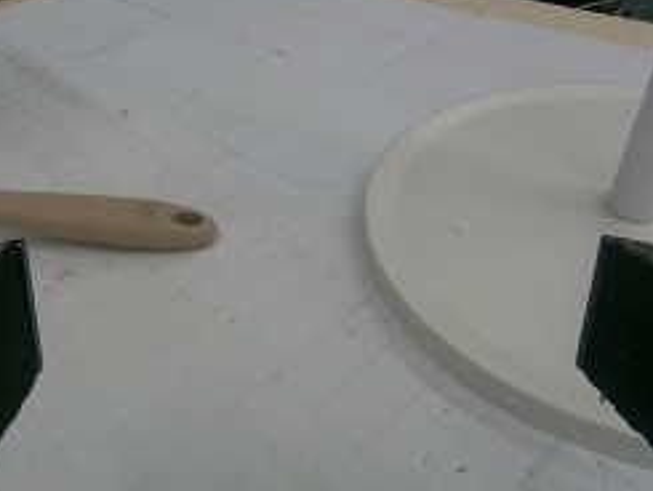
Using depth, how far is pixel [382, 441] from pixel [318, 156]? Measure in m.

0.160 meters

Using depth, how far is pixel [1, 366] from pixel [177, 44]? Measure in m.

0.392 meters

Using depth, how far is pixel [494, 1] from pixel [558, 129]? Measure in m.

0.228 meters

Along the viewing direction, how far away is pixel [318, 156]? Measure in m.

0.298 meters

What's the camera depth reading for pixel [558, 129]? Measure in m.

0.282 meters

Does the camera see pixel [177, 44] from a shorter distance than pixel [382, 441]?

no

